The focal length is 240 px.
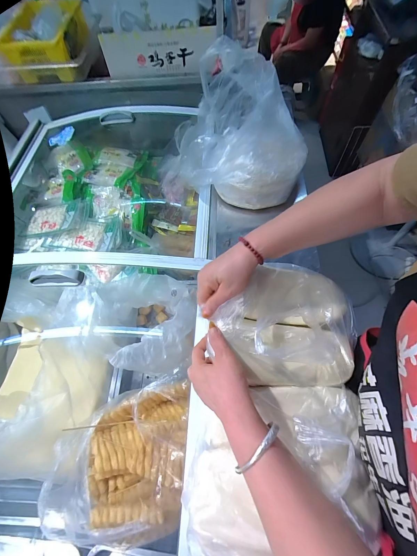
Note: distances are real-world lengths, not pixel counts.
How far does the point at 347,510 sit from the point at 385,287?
140.3 cm

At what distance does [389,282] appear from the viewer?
1.368 m

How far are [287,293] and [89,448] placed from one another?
0.503m

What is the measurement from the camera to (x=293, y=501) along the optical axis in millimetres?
216

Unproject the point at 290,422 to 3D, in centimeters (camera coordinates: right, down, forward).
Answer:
(12.1, 21.4, 35.6)

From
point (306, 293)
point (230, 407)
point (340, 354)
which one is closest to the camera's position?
point (230, 407)

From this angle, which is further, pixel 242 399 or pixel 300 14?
pixel 300 14

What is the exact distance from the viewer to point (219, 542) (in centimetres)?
26.6

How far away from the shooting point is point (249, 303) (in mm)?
385

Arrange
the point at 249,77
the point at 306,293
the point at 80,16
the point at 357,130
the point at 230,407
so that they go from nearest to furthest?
the point at 230,407 → the point at 306,293 → the point at 249,77 → the point at 80,16 → the point at 357,130

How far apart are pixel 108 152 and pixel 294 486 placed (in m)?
1.070

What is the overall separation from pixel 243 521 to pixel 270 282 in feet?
1.082

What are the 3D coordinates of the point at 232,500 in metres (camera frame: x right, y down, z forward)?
(0.030, 0.276, 0.293)

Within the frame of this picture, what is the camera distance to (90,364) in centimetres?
58.8

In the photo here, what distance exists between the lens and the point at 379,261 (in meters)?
1.406

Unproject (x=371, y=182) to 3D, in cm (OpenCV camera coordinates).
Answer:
(21.9, -12.7, 33.6)

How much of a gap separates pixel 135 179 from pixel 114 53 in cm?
35.1

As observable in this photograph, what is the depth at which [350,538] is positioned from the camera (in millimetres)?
206

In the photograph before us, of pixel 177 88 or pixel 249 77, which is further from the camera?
pixel 177 88

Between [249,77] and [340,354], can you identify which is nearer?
[340,354]

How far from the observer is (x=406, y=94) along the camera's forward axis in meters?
1.159

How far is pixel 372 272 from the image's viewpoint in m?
1.390

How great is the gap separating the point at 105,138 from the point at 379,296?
1.477 metres
